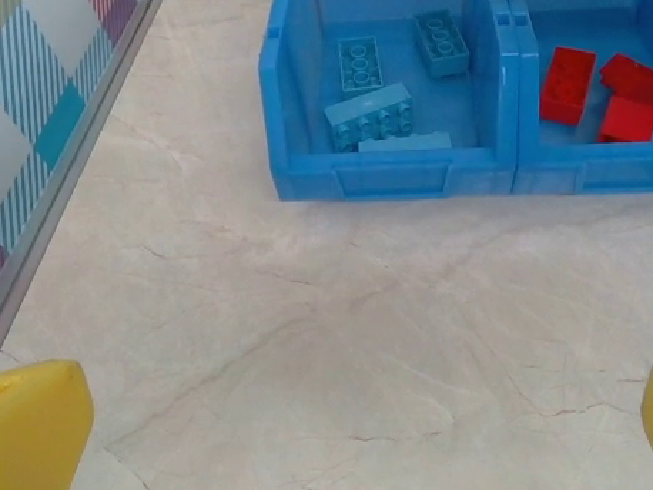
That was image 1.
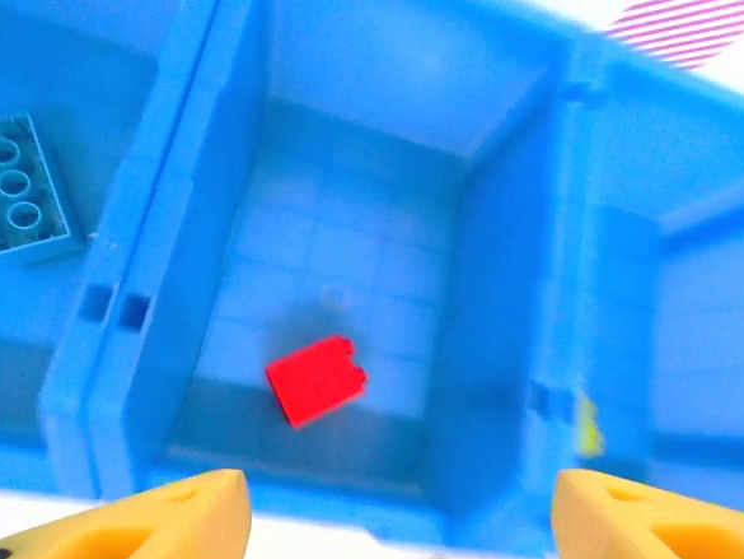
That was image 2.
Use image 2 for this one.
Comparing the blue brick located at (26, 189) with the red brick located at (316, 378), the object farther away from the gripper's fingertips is the blue brick.
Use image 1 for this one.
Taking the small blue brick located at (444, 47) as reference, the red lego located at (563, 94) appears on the right side in the photo.
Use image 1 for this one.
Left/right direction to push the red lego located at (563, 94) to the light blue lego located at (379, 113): left.
